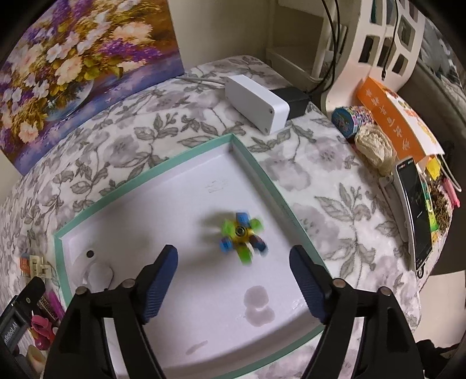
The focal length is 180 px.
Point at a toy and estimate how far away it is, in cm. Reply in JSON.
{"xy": [242, 237], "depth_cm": 16.9}
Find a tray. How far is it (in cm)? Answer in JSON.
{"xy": [253, 166], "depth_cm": 19.2}
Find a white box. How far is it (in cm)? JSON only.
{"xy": [256, 103], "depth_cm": 21.3}
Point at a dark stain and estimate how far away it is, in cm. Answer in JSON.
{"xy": [257, 306], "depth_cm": 15.3}
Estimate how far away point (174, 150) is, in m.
0.230
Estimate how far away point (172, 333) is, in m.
0.141
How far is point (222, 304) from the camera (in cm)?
15.5
